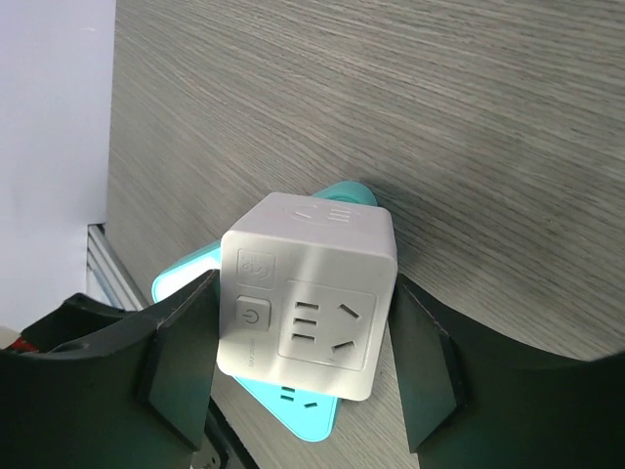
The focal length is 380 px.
### From the blue cube adapter at pixel (307,412) to the white cube socket at pixel (309,264): what is the 3D move in camera-relative left/right, up/down and forward/back? [inches]
0.1 in right / 3.7 in up / 3.9 in back

### Does the white cube socket at pixel (309,264) measure more than 4 in in width? Yes or no?
no

